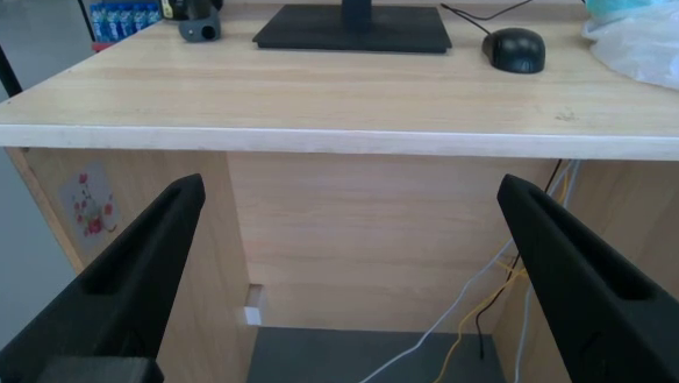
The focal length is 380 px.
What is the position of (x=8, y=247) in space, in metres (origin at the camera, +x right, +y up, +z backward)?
(-1.267, -0.213, -1.359)

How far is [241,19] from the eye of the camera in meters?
0.542

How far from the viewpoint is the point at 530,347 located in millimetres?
952

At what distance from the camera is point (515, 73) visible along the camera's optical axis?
387 mm

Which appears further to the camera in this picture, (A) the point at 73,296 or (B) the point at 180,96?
(B) the point at 180,96

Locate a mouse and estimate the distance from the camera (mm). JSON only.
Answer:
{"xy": [514, 49], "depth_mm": 385}

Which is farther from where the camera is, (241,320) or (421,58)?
(241,320)

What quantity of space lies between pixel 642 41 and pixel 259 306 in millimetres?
994

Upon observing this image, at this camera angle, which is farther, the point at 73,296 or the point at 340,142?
the point at 340,142

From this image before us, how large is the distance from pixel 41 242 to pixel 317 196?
3.892 ft

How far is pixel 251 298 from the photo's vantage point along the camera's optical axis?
3.437 feet

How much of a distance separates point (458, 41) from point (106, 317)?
49.3 centimetres

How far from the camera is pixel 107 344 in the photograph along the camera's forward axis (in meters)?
0.068

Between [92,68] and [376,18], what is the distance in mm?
352

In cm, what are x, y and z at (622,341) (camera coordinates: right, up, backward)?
(5.7, -3.0, -7.6)

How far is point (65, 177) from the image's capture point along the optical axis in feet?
1.131

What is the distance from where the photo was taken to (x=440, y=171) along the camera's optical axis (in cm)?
83.8

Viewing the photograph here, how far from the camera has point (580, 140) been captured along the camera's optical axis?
28.6cm
